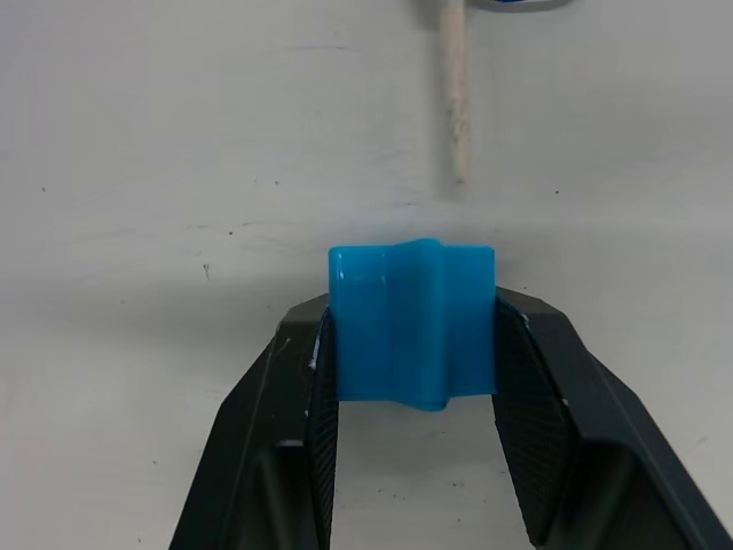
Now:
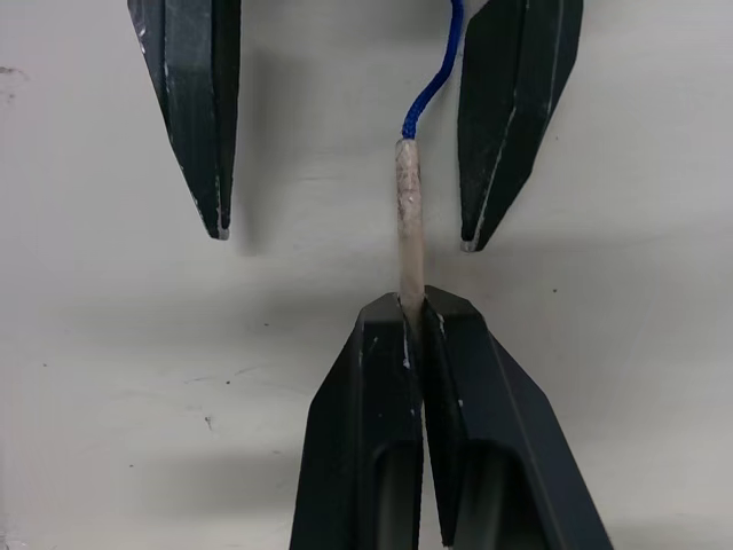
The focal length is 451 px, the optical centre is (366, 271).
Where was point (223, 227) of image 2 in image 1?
moved
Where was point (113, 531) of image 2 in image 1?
[56, 399]
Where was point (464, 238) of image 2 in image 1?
moved
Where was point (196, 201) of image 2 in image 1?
moved
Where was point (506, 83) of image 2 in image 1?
moved
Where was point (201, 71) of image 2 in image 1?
moved
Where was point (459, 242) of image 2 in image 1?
moved
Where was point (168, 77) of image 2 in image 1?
moved
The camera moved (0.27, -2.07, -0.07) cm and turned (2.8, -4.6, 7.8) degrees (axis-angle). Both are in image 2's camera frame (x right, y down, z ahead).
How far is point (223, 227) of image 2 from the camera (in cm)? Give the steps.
Same point in image 1: it moved, so can't triangulate
Estimated depth ~ 8.9 cm
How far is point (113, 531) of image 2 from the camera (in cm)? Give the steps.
Same point in image 1: (56, 399)
Lens distortion: small
With the camera's turn undone = (56, 399) rotated by (-2.8, 4.6, -7.8) degrees = (123, 454)
Disparity in y = 454 - 531 = -77 px
Pixels from centre = 454 - 271 = 183 px
Depth = (focal length * move down - pixels from centre * move ahead) / disparity = (451 * (-2.07) - 183 * (-0.07)) / (-77) = (-933.57 - (-12.81)) / (-77) = -920.76 / (-77) = 12.0 cm
